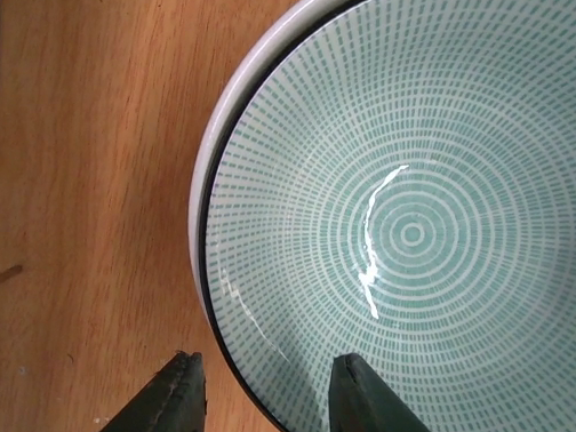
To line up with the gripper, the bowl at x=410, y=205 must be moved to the left in this image.
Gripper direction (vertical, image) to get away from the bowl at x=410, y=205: down.
